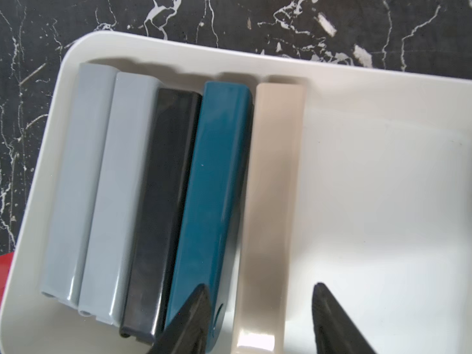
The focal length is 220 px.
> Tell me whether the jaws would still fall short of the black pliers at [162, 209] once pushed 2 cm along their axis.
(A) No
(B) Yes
B
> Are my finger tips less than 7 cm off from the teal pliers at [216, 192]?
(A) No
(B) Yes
B
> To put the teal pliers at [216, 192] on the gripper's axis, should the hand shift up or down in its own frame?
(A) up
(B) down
A
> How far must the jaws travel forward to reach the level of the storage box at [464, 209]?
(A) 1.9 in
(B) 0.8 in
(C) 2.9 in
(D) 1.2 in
A
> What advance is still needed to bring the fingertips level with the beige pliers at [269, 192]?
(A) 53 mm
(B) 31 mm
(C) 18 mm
B
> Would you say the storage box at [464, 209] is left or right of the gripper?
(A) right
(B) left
A
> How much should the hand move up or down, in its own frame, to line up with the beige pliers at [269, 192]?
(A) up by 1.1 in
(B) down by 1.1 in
A
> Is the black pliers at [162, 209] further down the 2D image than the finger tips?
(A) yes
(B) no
B
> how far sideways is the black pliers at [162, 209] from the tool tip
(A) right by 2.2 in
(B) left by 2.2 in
B
